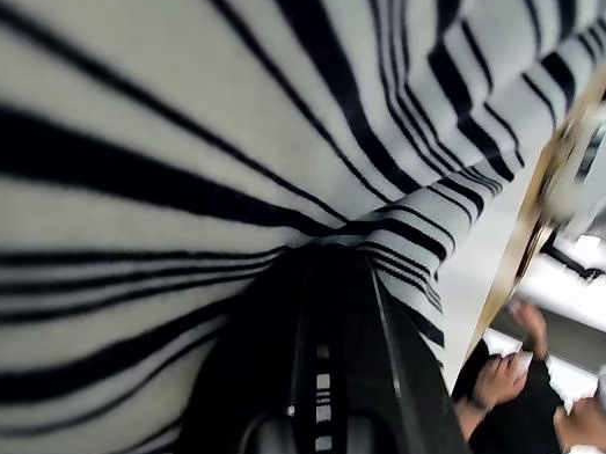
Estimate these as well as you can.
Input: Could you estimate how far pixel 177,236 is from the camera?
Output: 6.5 cm
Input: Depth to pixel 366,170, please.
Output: 8.6 cm
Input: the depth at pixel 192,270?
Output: 6.9 cm
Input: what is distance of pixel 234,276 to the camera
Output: 7.6 cm
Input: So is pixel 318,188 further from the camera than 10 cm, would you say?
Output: No
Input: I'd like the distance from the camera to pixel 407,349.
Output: 6.1 cm
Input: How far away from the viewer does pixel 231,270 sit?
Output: 7.5 cm
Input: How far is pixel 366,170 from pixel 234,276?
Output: 4.0 cm
